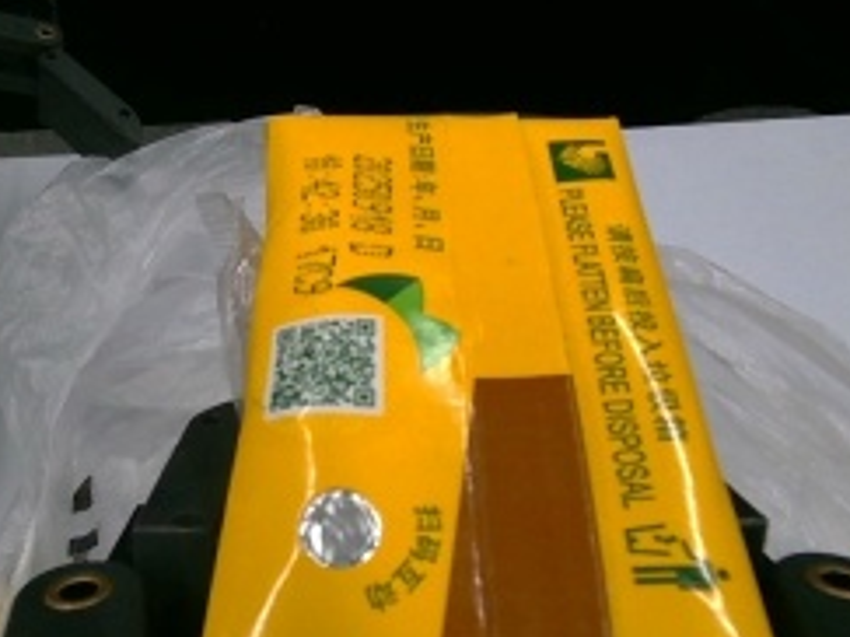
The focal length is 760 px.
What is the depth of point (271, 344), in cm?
7.8
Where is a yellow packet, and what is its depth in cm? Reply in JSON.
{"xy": [484, 624], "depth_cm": 6.4}
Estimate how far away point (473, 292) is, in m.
0.082
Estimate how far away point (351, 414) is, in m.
0.074
